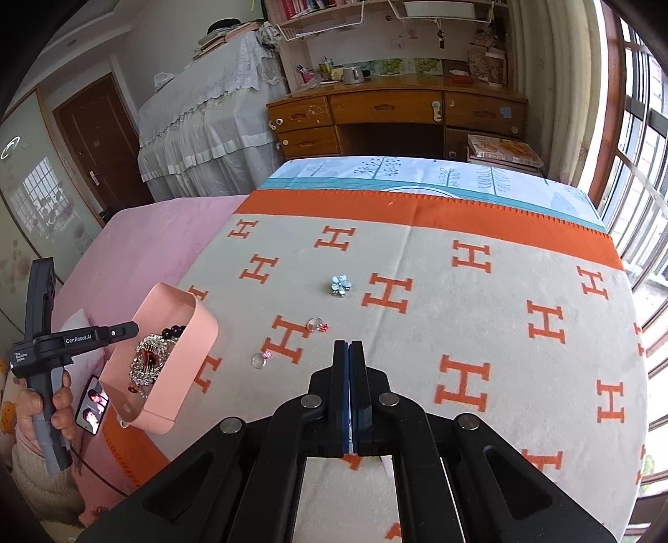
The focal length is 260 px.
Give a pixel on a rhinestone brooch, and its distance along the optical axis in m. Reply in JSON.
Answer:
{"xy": [148, 361], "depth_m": 0.241}

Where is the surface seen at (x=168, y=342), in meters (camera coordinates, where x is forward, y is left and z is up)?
(0.262, 0.226, -0.070)

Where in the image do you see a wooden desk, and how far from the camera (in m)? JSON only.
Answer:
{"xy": [397, 117], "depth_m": 0.892}

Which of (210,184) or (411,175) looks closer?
(411,175)

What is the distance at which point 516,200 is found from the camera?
1.044ft

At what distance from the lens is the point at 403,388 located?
7.86 inches

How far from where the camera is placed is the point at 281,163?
136.0 cm

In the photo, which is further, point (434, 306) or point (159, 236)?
point (159, 236)

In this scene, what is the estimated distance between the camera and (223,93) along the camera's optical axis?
98.8 cm

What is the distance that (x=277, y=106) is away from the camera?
3.289 feet

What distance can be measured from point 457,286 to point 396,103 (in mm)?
966

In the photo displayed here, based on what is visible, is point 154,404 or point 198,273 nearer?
point 154,404

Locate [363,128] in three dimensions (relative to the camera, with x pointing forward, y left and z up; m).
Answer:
(1.081, -0.088, 0.780)

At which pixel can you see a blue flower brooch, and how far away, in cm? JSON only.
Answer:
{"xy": [341, 285], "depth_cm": 26.7}

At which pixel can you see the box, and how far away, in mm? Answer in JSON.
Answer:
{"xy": [201, 330], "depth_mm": 246}

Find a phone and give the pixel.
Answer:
(93,405)

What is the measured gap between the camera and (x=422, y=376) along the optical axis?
20.2 centimetres

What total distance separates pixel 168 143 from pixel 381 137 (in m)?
1.479

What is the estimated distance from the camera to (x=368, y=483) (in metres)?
0.155

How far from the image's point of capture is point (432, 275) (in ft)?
0.870

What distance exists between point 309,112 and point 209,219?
72.2cm

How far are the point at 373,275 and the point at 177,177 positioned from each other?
189.4cm
